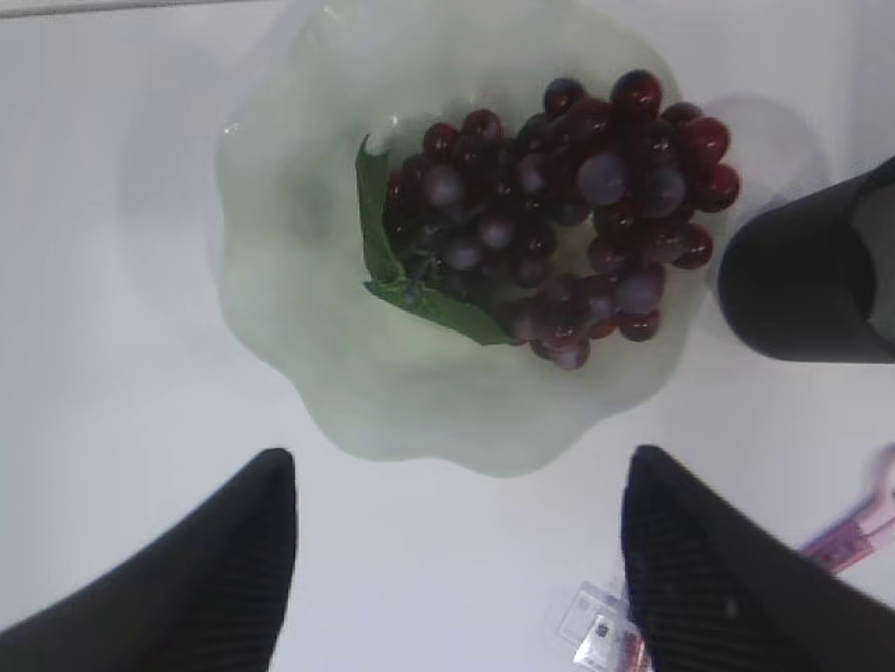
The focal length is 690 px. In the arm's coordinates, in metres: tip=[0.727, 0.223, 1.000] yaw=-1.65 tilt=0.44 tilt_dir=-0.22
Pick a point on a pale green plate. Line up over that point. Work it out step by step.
Pale green plate: at (323, 280)
Going straight down, the gripper lands at: (428, 413)
Offset right in the picture ≈ -0.050 m
Offset up in the picture ≈ 0.061 m
Picture right, in the arm's axes = (cos(yaw), sin(yaw)) = (cos(-1.65), sin(-1.65)) = (-0.079, -0.997)
Picture up, in the arm's axes = (-sin(yaw), cos(yaw)) = (0.997, -0.079)
Move = offset right × picture right + offset up × picture up = -0.050 × (-0.079, -0.997) + 0.061 × (0.997, -0.079) = (0.065, 0.045) m
Target = tip + move = (0.727, 0.223) + (0.065, 0.045) = (0.792, 0.268) m
Length of the move = √(0.065² + 0.045²) = 0.079 m
Lined up before the move (within 0.02 m)? 0.079 ≥ 0.02, so no
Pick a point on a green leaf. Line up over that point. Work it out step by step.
Green leaf: at (407, 273)
Going straight down, the gripper lands at: (428, 413)
Offset right in the picture ≈ -0.010 m
Offset up in the picture ≈ 0.060 m
Picture right, in the arm's axes = (cos(yaw), sin(yaw)) = (cos(-1.65), sin(-1.65)) = (-0.079, -0.997)
Picture up, in the arm's axes = (-sin(yaw), cos(yaw)) = (0.997, -0.079)
Move = offset right × picture right + offset up × picture up = -0.010 × (-0.079, -0.997) + 0.060 × (0.997, -0.079) = (0.061, 0.005) m
Target = tip + move = (0.727, 0.223) + (0.061, 0.005) = (0.788, 0.228) m
Length of the move = √(0.061² + 0.005²) = 0.061 m
Lined up before the move (within 0.02 m)? 0.061 ≥ 0.02, so no
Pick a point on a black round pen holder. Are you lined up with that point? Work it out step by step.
Black round pen holder: at (818, 273)
Going straight down, the gripper lands at: (428, 413)
Offset right in the picture ≈ 0.150 m
Offset up in the picture ≈ 0.058 m
Picture right, in the arm's axes = (cos(yaw), sin(yaw)) = (cos(-1.65), sin(-1.65)) = (-0.079, -0.997)
Picture up, in the arm's axes = (-sin(yaw), cos(yaw)) = (0.997, -0.079)
Move = offset right × picture right + offset up × picture up = 0.150 × (-0.079, -0.997) + 0.058 × (0.997, -0.079) = (0.046, -0.154) m
Target = tip + move = (0.727, 0.223) + (0.046, -0.154) = (0.773, 0.069) m
Length of the move = √(0.046² + (-0.154)²) = 0.161 m
Lined up (within 0.02 m)? 0.161 ≥ 0.02, so no
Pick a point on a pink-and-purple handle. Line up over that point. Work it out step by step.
Pink-and-purple handle: at (853, 532)
Going straight down, the gripper lands at: (428, 413)
Offset right in the picture ≈ 0.217 m
Offset up in the picture ≈ -0.062 m
Picture right, in the arm's axes = (cos(yaw), sin(yaw)) = (cos(-1.65), sin(-1.65)) = (-0.079, -0.997)
Picture up, in the arm's axes = (-sin(yaw), cos(yaw)) = (0.997, -0.079)
Move = offset right × picture right + offset up × picture up = 0.217 × (-0.079, -0.997) + (-0.062) × (0.997, -0.079) = (-0.079, -0.211) m
Target = tip + move = (0.727, 0.223) + (-0.079, -0.211) = (0.648, 0.012) m
Length of the move = √((-0.079)² + (-0.211)²) = 0.225 m
Lined up before the move (within 0.02 m)? 0.225 ≥ 0.02, so no
